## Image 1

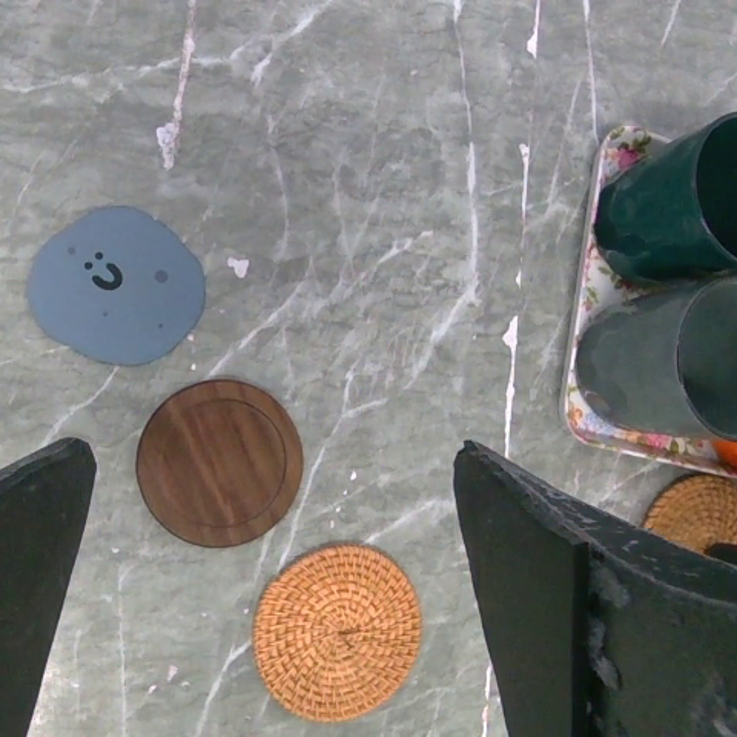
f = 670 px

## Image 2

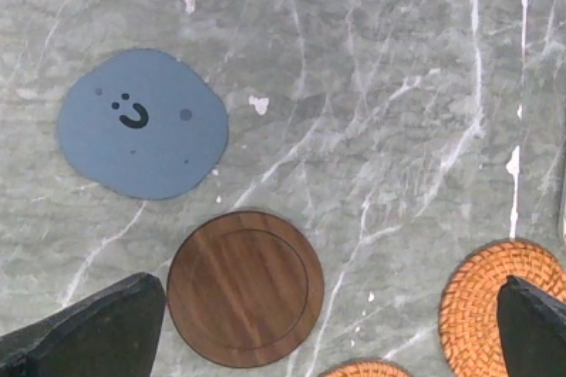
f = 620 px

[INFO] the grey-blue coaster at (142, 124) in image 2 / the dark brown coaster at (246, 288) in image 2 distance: 10.9 centimeters
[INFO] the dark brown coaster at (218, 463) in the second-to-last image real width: 9.0 centimeters
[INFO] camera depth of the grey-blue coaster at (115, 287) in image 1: 35.2 centimeters
